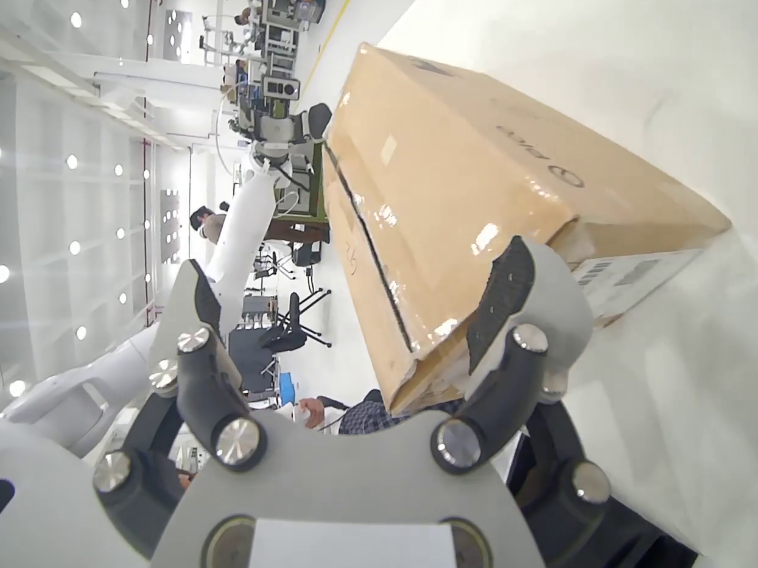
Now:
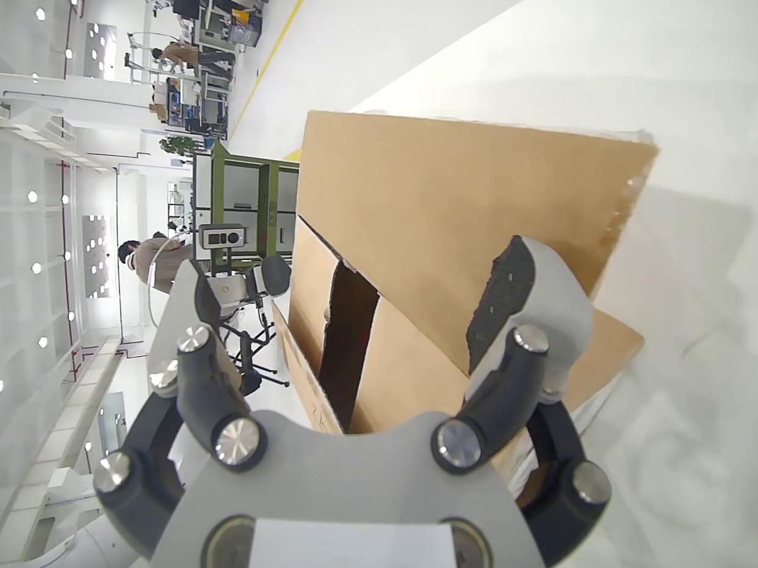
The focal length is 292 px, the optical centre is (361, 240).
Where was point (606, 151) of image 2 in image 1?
moved
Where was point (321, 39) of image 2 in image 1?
[378, 9]
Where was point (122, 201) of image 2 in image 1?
[194, 176]
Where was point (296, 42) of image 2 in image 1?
[354, 15]
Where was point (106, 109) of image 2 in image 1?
[183, 90]
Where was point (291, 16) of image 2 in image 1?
out of view
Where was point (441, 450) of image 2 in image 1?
on the gripper
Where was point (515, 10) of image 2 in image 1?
out of view
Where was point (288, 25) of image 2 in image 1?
out of view
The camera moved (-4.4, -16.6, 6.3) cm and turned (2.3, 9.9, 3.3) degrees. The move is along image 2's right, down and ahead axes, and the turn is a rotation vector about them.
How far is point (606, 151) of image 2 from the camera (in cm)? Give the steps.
Same point in image 1: it moved, so can't triangulate
Depth ≈ 8.6 cm
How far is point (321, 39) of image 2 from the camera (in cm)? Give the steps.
Same point in image 1: (378, 9)
Lens distortion: too large to triangulate
Depth ≈ 217.6 cm
